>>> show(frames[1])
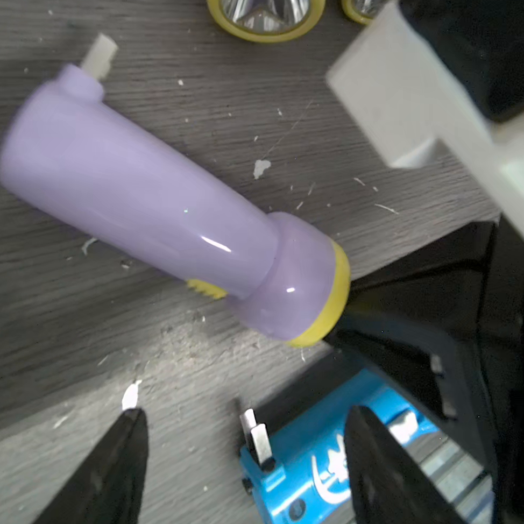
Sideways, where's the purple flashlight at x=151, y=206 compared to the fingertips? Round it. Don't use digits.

Left three centimetres.

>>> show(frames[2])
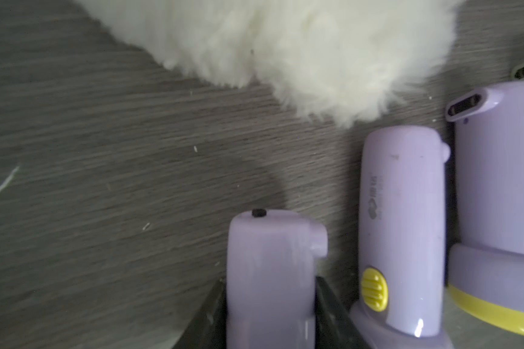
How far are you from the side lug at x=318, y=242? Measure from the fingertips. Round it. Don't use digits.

Four centimetres.

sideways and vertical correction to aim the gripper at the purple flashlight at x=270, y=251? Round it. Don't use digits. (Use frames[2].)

Right zero centimetres, up three centimetres.

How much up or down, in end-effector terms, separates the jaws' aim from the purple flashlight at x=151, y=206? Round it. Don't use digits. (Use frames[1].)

Up four centimetres.

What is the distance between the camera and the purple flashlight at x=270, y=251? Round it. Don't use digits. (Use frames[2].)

Seven centimetres.

